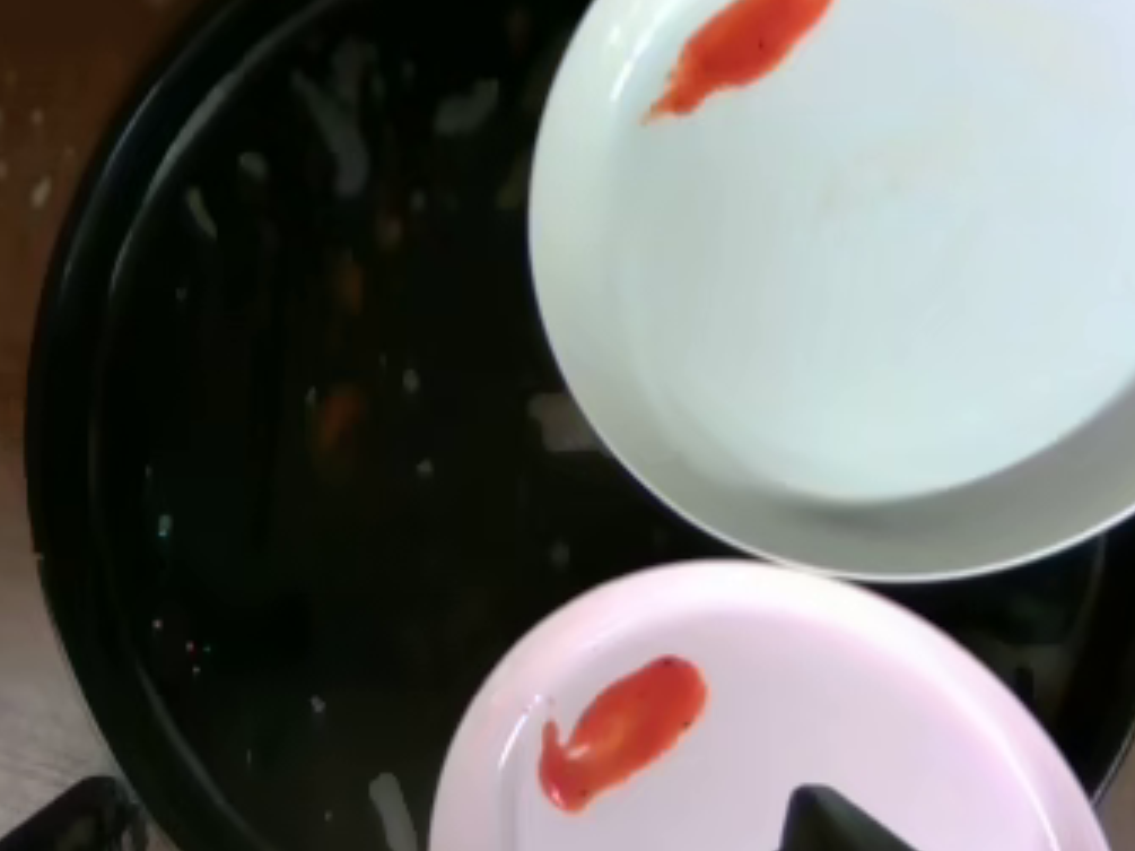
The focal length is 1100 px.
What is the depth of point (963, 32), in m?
0.274
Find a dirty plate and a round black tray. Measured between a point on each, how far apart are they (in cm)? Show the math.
Dirty plate: at (726, 679), depth: about 31.3 cm
Round black tray: at (330, 506), depth: about 37.4 cm
Offset in the image plane: about 12.8 cm
Depth offset = 37.4 - 31.3 = 6.1 cm
Straight-line distance = sqrt(offset in the image plane^2 + depth offset^2) = sqrt(12.8^2 + 6.1^2) = 14.2 cm
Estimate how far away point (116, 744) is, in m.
0.393
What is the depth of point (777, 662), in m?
0.306
